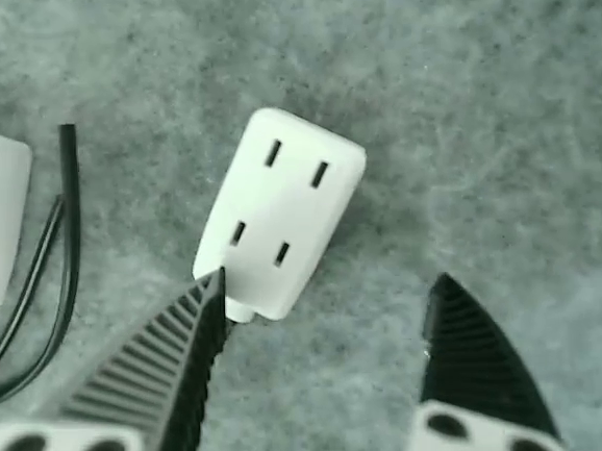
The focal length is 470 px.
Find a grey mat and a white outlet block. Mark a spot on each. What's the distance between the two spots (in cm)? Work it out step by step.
Grey mat: at (487, 81), depth ≈ 12.9 cm
White outlet block: at (281, 210), depth ≈ 11.5 cm
Offset across the image ≈ 6.6 cm
Depth offset = 12.9 - 11.5 = 1.4 cm
Total distance = √(offset across the image² + depth offset²) = √(6.6² + 1.4²) = 6.7 cm
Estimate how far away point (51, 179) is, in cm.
13.8
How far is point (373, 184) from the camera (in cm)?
13.3
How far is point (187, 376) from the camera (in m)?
0.09
